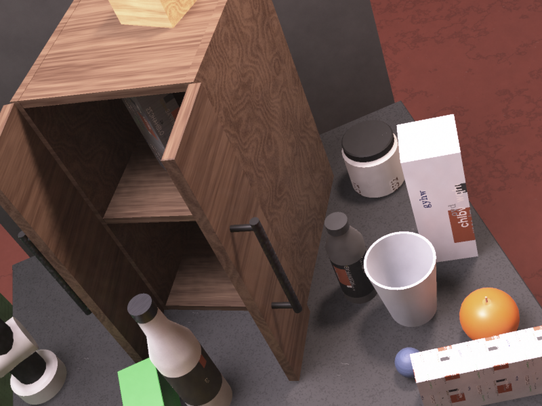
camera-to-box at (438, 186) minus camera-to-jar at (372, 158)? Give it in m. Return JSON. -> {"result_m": -0.164}
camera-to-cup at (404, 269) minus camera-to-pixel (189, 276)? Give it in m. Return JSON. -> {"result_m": -0.150}
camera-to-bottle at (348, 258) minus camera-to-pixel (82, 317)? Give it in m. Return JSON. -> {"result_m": -0.216}
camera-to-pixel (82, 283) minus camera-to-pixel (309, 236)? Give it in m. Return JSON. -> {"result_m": -0.171}
